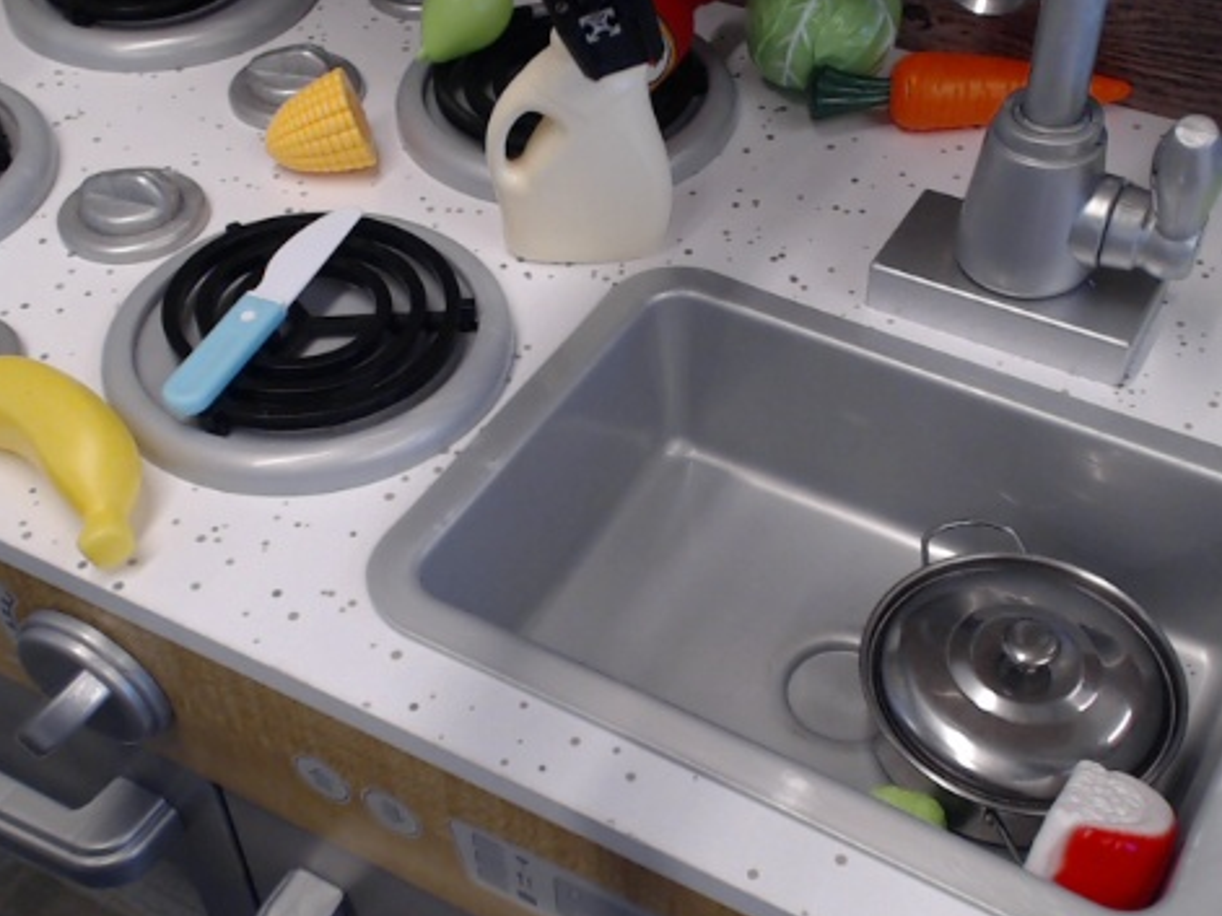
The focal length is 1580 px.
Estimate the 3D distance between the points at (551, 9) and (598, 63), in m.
0.037
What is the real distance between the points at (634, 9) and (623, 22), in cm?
1.7
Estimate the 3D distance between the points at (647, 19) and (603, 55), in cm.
2.7
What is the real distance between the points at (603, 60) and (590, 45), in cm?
0.8
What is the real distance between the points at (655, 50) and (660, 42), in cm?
0.3
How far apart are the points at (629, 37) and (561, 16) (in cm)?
3.1
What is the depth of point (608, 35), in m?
0.478
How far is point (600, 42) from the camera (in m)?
0.480
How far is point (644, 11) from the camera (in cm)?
45.9
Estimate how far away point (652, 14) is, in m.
0.464
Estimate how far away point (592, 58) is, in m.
0.482
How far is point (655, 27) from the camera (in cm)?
47.0
